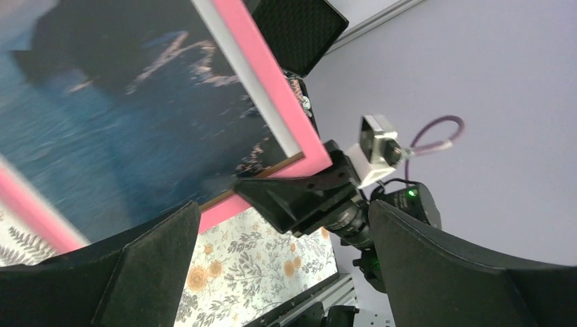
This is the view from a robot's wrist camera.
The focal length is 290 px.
(1) Pixel (467,180): more than 41 centimeters from the lens or not? Reply YES or NO.
Solution: YES
(2) How much distance separates the camera from pixel (220,114)? Tell me briefly.
Solution: 27.8 centimeters.
(3) Estimate the real-world distance between pixel (220,114) and pixel (467,180). Tell me briefly.
Solution: I get 72.0 centimeters.
(4) Of pixel (101,63) and pixel (539,132), which one is farther from the camera? Tell me briefly.
Solution: Pixel (539,132) is more distant.
